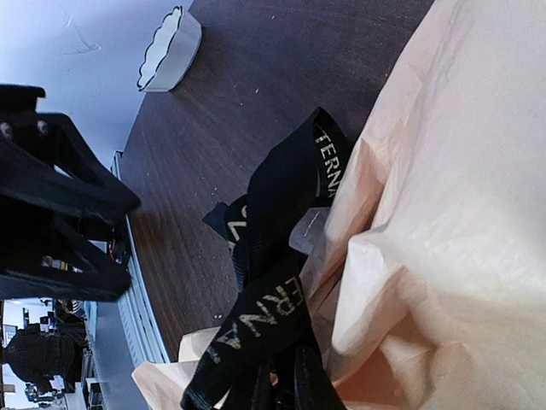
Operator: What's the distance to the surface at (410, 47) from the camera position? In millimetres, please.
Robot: Roughly 107 mm from the viewpoint.
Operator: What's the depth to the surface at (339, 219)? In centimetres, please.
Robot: 10.5 cm, roughly.
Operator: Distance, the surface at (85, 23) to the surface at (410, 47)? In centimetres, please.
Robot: I get 59.4 cm.
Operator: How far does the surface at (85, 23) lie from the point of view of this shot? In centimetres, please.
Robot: It's roughly 40.1 cm from the lens.
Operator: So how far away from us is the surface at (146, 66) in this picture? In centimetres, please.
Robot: It's roughly 40.2 cm from the lens.
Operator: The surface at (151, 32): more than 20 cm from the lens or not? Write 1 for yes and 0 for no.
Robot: 1
